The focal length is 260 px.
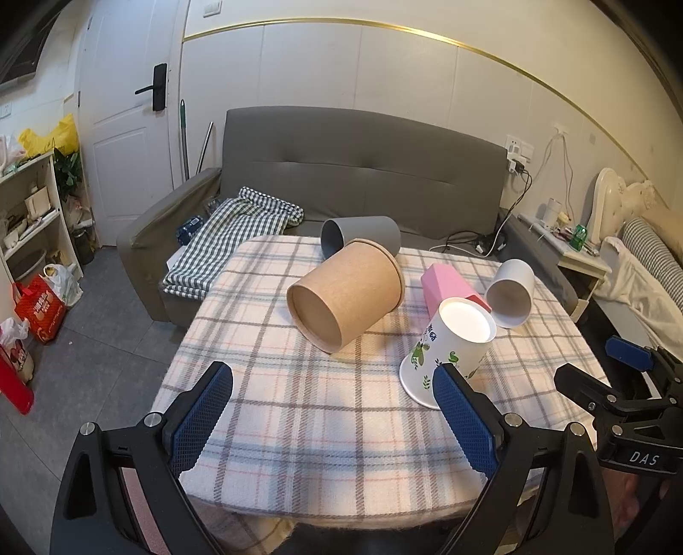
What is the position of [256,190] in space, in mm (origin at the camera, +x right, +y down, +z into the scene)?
(-295, -396, 943)

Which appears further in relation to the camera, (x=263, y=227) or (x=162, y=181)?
(x=162, y=181)

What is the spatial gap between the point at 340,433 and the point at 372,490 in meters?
0.054

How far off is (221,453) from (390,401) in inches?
5.77

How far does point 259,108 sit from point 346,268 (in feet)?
3.054

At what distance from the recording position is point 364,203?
0.944 m

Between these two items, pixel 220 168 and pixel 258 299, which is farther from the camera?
pixel 220 168

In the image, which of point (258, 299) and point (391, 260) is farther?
point (258, 299)

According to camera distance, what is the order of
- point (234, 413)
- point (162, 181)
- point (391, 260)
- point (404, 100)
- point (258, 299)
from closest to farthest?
point (234, 413), point (391, 260), point (258, 299), point (404, 100), point (162, 181)

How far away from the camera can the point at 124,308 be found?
937 millimetres

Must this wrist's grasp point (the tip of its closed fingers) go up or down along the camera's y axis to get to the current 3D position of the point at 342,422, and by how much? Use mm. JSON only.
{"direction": "down", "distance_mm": 70}

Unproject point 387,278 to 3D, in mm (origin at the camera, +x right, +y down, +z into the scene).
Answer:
(51, -12, 239)

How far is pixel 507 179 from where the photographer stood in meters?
0.940

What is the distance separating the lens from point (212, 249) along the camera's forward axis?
2.282 ft

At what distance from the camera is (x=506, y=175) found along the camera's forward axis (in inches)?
36.53

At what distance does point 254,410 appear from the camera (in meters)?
0.192

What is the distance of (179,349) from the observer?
229 millimetres

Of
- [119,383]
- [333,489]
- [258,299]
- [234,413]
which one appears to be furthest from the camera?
[119,383]

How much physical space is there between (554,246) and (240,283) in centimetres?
115.9

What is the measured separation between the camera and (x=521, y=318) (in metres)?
0.284

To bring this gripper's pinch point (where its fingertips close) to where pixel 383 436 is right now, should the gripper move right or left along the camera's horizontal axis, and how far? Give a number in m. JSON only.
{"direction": "right", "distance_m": 0.041}

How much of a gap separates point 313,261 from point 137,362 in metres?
0.835

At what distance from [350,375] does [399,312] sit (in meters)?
0.112

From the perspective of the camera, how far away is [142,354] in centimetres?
77.6

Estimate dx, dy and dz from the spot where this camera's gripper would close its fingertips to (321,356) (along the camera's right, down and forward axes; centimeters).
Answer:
(-1.0, 2.7, 11.5)

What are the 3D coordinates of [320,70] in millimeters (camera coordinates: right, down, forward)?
(-44, -863, 752)

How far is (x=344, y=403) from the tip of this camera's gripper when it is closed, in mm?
97
